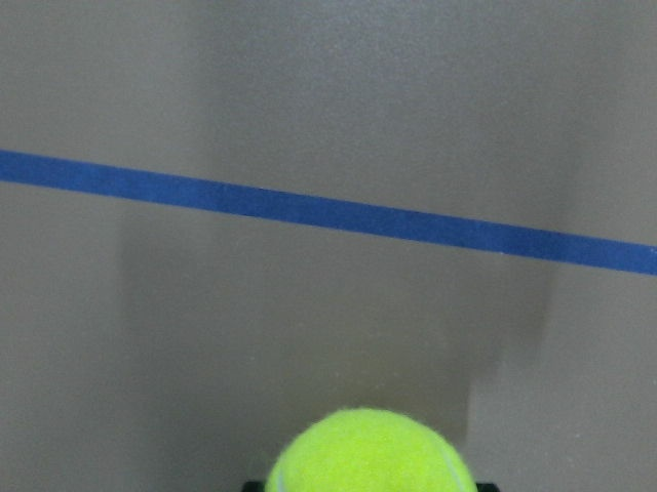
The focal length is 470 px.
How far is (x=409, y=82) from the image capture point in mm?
154

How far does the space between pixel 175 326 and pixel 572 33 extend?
16.4 centimetres

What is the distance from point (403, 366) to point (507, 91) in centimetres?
10.0

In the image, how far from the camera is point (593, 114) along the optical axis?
0.158 metres

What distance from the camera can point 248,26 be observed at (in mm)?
150

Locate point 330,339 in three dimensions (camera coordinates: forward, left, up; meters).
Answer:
(0.165, 0.000, -0.033)

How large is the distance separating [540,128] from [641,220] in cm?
4.9

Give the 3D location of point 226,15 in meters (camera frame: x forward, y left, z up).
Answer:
(0.149, 0.032, 0.072)

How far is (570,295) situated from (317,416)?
0.324 feet

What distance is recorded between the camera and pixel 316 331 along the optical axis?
0.165 metres

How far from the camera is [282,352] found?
165mm

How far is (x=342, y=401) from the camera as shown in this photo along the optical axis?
0.168m

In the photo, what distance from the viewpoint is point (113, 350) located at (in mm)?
163

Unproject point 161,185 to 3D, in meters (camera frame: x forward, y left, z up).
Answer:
(0.156, 0.055, 0.020)

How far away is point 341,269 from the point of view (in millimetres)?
162

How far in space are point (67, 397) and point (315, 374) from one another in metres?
0.087

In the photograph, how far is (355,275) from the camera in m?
0.162

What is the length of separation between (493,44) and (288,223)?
0.089 meters
